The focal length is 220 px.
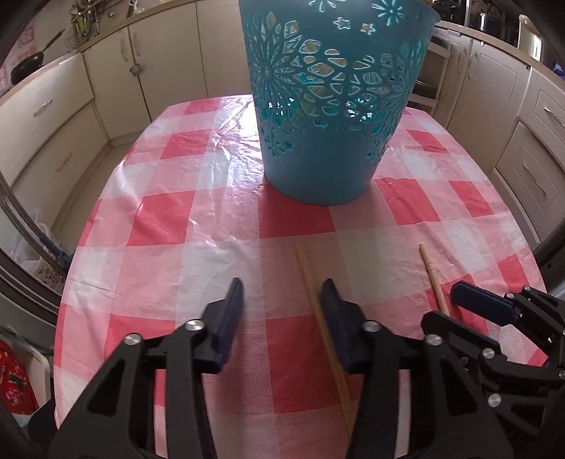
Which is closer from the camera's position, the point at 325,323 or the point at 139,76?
the point at 325,323

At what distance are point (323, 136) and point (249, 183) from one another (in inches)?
3.43

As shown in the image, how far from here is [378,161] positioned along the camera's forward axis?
150 mm

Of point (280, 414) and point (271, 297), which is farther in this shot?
point (271, 297)

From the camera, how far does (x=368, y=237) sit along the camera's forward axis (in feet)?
0.500

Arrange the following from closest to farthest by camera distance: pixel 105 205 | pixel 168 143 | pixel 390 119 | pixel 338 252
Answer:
pixel 390 119 < pixel 338 252 < pixel 105 205 < pixel 168 143

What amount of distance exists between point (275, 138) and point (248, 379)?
0.148 meters

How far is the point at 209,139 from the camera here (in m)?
0.229

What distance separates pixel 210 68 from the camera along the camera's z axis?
79.9cm

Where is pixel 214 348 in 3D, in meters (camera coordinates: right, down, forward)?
(-0.025, 0.044, 0.069)

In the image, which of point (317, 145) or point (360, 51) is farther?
point (317, 145)

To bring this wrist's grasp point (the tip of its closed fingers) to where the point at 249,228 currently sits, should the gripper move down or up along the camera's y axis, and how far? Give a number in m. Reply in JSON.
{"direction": "up", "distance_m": 0.035}

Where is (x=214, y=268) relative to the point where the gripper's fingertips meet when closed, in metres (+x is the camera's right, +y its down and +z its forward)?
(-0.043, -0.009, 0.006)

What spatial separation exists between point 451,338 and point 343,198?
0.127 metres

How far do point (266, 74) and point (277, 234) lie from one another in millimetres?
106

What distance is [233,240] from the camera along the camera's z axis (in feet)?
0.491

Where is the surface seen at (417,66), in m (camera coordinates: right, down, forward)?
(0.078, -0.093, 0.079)

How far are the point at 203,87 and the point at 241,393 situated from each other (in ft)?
3.880

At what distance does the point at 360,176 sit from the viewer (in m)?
0.148

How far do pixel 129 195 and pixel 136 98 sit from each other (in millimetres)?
1146

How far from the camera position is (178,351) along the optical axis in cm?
6.1

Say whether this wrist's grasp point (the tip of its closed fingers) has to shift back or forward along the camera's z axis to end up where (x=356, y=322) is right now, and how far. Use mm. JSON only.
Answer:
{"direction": "back", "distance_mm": 48}

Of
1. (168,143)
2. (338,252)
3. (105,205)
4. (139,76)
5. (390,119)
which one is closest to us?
(390,119)

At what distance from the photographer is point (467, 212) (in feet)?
0.550

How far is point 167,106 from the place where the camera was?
92.6 cm

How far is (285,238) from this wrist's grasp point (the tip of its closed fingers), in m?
0.035

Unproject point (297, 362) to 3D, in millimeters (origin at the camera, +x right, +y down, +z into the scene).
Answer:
(9, 72, 102)
